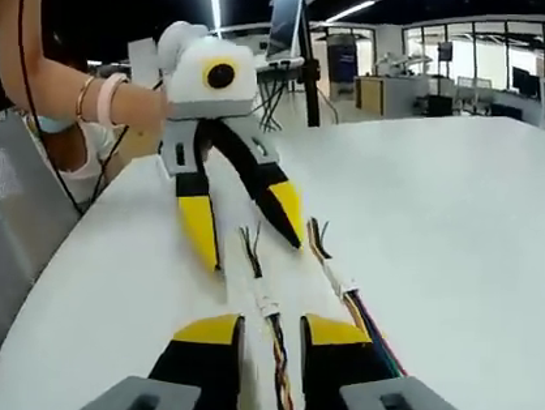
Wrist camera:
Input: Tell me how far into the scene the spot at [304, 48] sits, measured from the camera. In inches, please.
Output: 24.9 inches.
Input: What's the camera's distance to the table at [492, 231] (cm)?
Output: 19.1 centimetres.
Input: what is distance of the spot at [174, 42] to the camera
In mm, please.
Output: 188 millimetres.
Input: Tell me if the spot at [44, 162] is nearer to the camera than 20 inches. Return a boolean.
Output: True
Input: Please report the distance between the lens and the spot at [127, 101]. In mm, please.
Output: 250 millimetres.
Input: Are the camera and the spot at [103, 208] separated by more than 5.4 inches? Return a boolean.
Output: True
